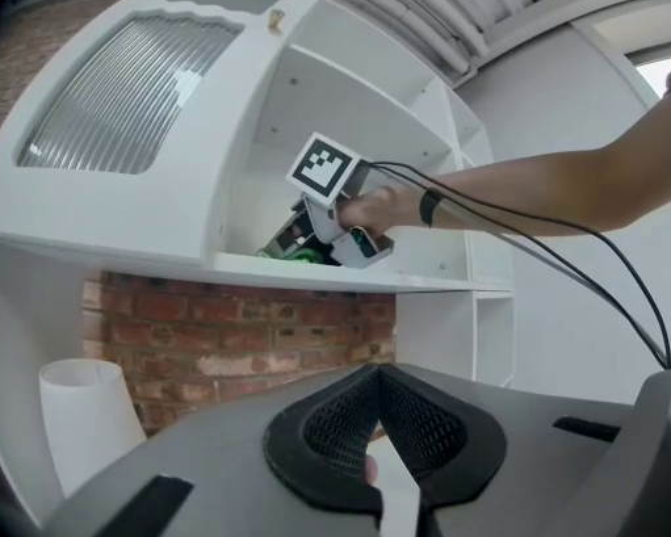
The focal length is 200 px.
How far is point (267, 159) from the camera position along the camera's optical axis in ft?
1.36

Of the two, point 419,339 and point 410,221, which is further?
point 419,339

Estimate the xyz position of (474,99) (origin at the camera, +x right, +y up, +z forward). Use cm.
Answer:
(83.8, 110.9, 83.2)

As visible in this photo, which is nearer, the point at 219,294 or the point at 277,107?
the point at 277,107

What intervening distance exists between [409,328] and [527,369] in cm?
73.2

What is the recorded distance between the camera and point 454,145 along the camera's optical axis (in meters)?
0.37

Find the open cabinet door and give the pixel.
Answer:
(133, 91)

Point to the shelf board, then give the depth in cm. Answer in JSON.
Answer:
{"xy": [340, 269], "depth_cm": 20.5}

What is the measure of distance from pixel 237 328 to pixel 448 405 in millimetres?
456

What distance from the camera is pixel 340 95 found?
283 millimetres

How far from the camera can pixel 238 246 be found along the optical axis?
375 millimetres

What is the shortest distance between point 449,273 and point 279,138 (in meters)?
0.47

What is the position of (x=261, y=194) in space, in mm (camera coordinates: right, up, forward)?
(-159, 154, 406)

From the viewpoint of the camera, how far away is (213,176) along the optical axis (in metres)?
0.14

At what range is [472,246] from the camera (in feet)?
1.11

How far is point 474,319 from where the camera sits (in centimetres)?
31.7

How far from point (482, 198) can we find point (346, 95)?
0.29 meters

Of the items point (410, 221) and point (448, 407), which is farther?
point (410, 221)

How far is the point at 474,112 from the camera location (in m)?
0.85
